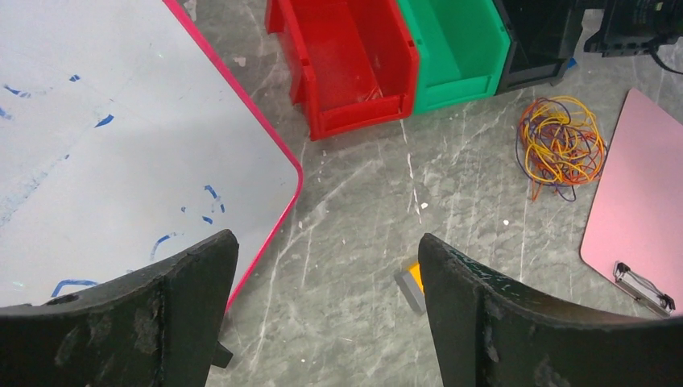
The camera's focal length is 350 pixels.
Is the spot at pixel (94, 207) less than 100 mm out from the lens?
Nope.
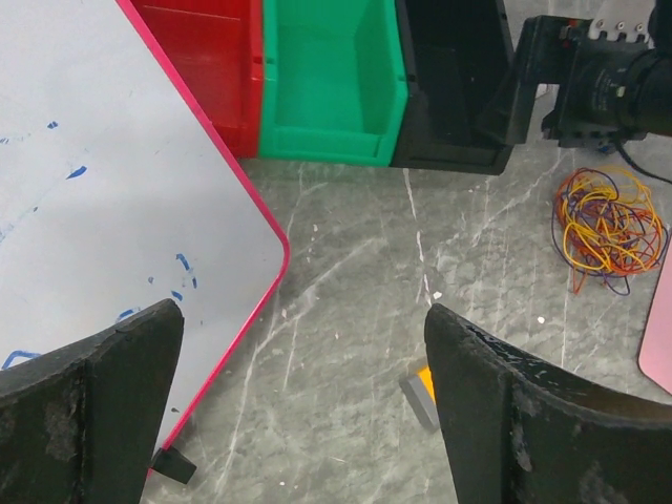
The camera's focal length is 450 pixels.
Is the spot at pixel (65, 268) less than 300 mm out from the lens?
Yep.
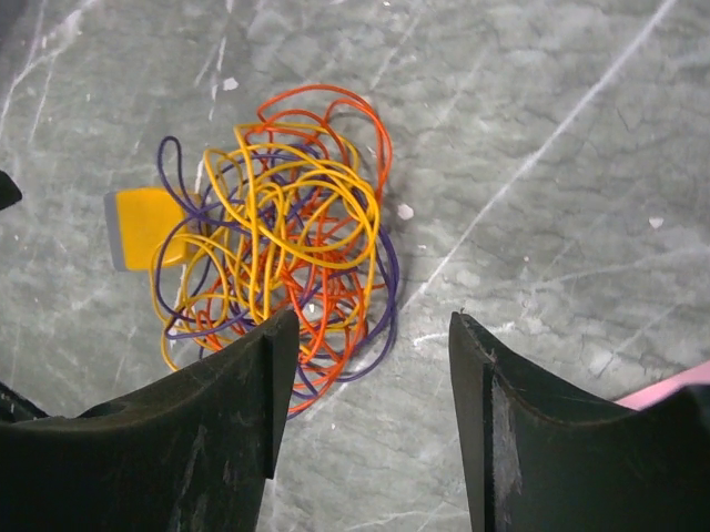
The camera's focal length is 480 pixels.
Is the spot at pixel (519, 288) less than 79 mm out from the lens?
Nope.
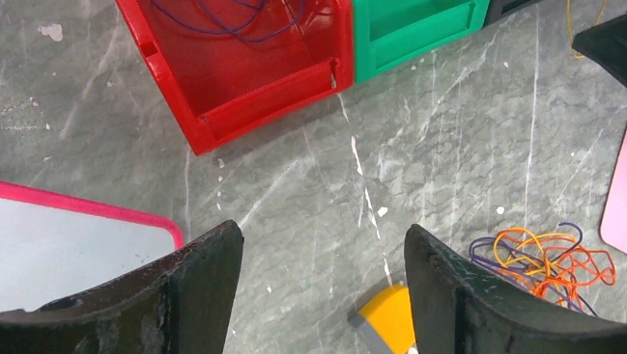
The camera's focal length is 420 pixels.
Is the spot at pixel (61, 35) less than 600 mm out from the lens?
Yep.
